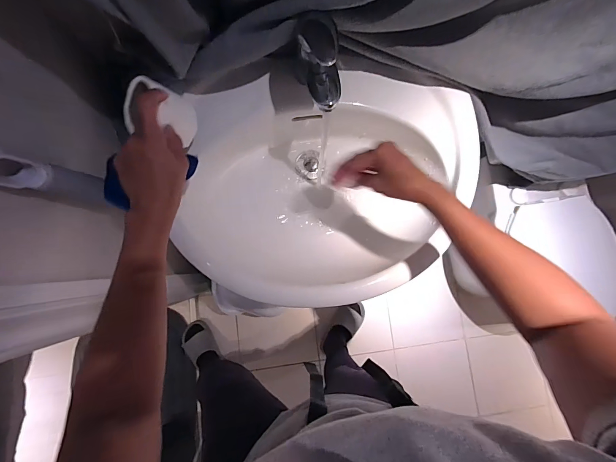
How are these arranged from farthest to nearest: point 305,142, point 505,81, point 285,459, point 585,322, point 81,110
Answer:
point 305,142 > point 505,81 > point 81,110 > point 585,322 > point 285,459

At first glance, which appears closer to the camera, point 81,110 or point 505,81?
point 81,110

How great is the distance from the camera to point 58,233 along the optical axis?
0.401 m

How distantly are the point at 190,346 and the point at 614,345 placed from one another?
3.921 ft

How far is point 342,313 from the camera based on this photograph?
1262 mm

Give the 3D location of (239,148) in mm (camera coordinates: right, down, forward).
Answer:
(-136, -163, 620)

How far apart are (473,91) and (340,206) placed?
12.17 inches

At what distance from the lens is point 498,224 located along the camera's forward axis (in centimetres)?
99.8

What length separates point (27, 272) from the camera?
36.9 centimetres

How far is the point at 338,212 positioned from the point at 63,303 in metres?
0.466

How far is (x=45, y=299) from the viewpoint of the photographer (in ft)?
1.278

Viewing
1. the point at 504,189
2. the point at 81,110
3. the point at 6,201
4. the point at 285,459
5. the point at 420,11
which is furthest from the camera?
the point at 504,189

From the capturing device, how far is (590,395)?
0.254m

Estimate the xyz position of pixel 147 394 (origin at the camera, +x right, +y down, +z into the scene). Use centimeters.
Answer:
(-15.6, 15.8, 30.6)

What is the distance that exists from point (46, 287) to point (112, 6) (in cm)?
33.1

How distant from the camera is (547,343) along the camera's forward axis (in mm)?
312

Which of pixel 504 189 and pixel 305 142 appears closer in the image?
pixel 305 142

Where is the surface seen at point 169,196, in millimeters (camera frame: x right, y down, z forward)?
(-156, -39, 351)

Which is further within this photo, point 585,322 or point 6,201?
point 6,201

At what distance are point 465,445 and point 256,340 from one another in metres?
1.162

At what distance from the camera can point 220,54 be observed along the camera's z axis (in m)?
0.441

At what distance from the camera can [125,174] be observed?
35.0cm

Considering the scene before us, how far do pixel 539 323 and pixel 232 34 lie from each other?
507 mm
